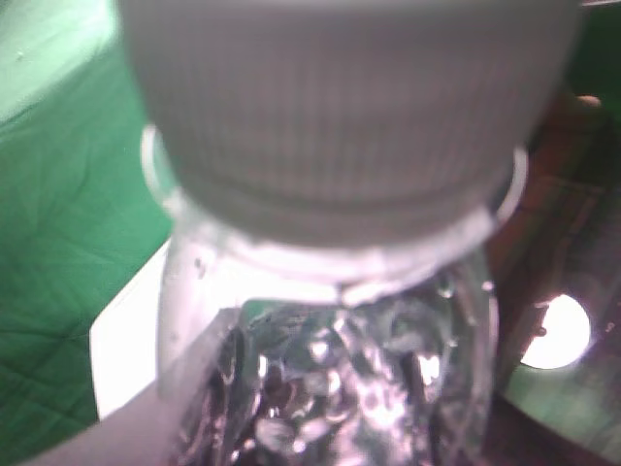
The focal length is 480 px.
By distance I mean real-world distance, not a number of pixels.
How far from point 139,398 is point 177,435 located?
1.4 cm

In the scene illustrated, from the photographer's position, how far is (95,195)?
0.403 m

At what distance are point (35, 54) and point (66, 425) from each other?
0.300m

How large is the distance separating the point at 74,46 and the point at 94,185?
112 mm

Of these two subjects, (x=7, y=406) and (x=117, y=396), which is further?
(x=7, y=406)

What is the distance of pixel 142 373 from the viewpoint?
11.62 inches

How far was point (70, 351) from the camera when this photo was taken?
1.308 ft

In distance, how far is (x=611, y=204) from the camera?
1.110ft

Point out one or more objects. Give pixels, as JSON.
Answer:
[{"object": "grey ribbed cap", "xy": [349, 108]}, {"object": "water bottle", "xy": [354, 380]}]

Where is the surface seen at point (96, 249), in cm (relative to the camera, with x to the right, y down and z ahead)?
(-18.1, 2.7, 40.6)

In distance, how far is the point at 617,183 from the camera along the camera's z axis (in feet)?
1.122

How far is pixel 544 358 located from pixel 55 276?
0.362 m

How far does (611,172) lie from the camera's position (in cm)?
33.9

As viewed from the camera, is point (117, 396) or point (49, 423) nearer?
point (117, 396)

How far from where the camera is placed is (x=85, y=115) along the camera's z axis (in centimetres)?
39.4

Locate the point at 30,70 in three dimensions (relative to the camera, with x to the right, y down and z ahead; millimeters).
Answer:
(-216, -113, 370)

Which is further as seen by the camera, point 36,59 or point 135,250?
point 135,250

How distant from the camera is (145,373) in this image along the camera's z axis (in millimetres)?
294
